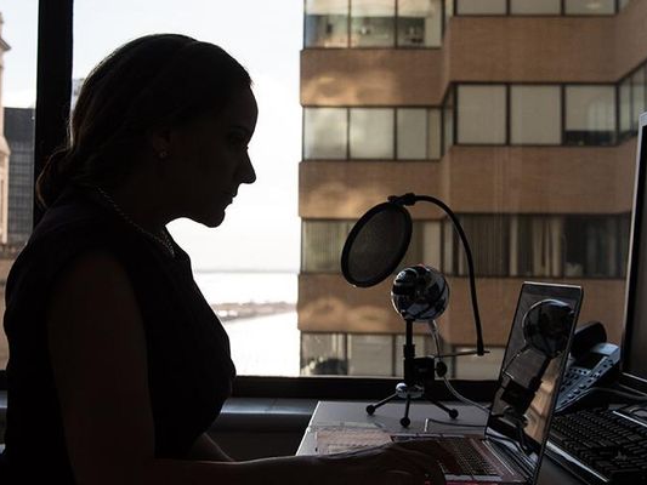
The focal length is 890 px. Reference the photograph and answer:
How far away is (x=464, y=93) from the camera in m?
3.18

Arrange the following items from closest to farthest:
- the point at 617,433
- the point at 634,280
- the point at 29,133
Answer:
the point at 617,433
the point at 634,280
the point at 29,133

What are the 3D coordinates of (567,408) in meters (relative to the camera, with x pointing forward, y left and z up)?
(1.55, -0.43, -0.29)

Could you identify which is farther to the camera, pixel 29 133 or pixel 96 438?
pixel 29 133

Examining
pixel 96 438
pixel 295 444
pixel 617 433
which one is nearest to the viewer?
pixel 96 438

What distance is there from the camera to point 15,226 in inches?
113

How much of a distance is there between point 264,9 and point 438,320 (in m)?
1.38

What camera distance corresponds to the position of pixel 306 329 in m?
3.04

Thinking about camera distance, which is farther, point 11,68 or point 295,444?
point 11,68

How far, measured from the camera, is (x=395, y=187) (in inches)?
127

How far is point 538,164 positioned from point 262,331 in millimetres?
1078

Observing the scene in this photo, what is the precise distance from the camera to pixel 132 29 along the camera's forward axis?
2753 millimetres

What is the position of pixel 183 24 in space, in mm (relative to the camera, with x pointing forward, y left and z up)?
(2848, 441, 693)

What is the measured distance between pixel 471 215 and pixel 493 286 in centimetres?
26

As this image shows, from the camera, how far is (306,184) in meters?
3.00

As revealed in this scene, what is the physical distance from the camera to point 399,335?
2.77m

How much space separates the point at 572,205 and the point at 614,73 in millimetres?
474

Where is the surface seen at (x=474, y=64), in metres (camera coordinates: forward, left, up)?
(3.22, -0.55, 0.65)

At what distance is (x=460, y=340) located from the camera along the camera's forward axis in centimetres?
252

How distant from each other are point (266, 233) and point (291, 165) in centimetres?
24

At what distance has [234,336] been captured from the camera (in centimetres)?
274

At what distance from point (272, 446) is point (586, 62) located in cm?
169

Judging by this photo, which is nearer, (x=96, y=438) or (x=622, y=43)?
(x=96, y=438)
